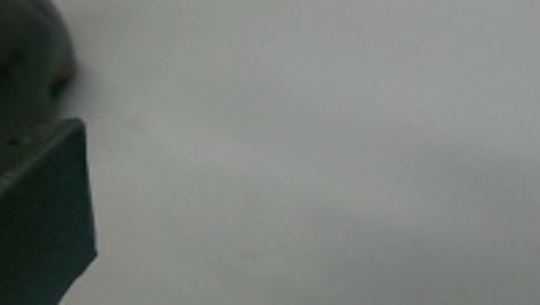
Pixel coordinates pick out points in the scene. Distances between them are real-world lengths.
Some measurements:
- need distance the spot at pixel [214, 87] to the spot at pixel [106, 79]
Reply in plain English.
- Roughly 38 mm in a straight line.
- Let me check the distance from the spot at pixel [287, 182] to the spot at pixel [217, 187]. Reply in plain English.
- Approximately 20 mm.
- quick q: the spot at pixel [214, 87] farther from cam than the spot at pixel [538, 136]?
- yes
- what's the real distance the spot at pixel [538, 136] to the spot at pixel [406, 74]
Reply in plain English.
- Straight line: 43 mm.
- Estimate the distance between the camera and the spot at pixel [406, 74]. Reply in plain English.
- 179 mm, roughly.
